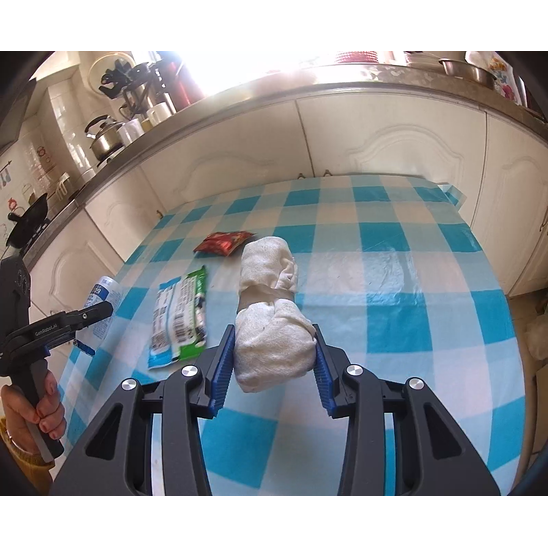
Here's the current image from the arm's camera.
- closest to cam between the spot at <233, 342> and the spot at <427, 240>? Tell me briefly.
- the spot at <233, 342>
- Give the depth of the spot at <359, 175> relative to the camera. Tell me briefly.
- About 344mm.
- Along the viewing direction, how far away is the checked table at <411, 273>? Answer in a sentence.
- It's 175mm away.
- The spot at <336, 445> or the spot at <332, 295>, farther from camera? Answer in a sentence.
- The spot at <332, 295> lies farther out.
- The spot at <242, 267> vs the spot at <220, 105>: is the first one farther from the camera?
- no
